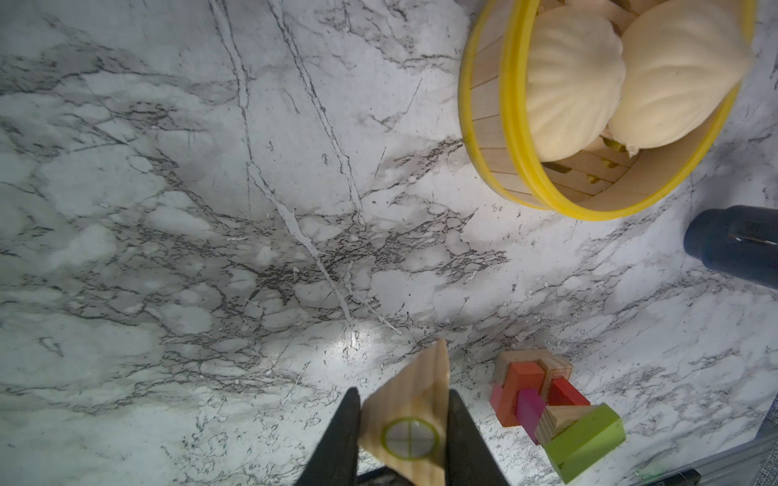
Question: Say how far the lime-green slab @ (x=593, y=436) is from the yellow steamer basket @ (x=598, y=184).
Answer: About 0.180 m

Question: Report the longest visible dimension of the lime-green slab.
Answer: About 0.062 m

Question: Estimate the camera's range to the lime-green slab.
Answer: About 0.205 m

